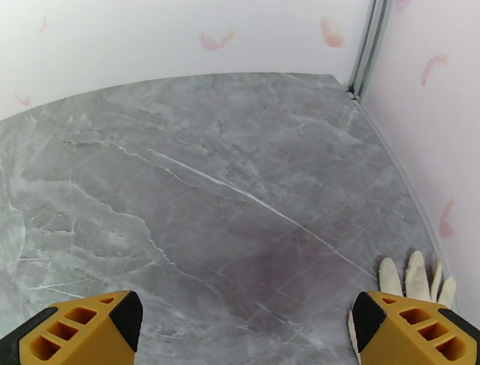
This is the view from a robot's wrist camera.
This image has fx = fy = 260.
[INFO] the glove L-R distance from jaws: right: 180 millimetres
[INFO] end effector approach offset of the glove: 74 millimetres
